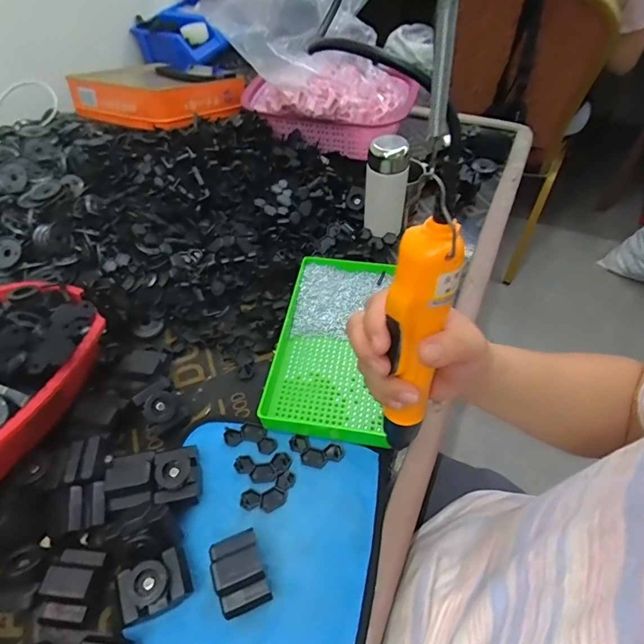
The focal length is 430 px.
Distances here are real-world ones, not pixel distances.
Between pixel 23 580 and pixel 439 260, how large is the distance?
0.420 meters

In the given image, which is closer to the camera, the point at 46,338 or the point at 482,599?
the point at 482,599

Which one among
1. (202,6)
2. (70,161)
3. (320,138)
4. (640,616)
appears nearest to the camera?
(640,616)

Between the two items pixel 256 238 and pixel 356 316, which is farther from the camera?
pixel 256 238

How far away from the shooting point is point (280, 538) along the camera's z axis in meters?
0.405

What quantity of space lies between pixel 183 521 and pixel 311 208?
45.4 centimetres

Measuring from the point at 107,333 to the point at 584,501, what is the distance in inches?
20.67

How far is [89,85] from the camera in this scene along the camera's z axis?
29.30 inches

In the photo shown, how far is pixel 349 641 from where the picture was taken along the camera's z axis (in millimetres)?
347

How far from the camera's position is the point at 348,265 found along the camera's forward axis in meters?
0.586

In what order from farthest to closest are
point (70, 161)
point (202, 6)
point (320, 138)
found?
point (202, 6)
point (320, 138)
point (70, 161)

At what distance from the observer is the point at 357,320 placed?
29.3cm

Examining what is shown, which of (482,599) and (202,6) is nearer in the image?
(482,599)

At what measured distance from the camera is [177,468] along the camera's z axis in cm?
41.7

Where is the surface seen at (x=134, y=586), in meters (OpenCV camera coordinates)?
(-0.153, 0.216, 0.353)

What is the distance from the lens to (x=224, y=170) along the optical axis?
0.687m

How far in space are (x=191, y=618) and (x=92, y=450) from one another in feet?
0.582

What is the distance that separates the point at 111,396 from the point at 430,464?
36.4 centimetres

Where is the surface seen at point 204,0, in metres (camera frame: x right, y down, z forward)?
(-0.298, -0.815, 1.096)

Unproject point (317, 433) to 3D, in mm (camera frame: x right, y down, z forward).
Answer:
(-4, 118, 458)

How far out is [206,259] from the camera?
0.608 m

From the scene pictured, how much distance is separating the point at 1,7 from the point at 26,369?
52.52 inches

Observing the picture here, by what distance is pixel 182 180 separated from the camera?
0.665 meters
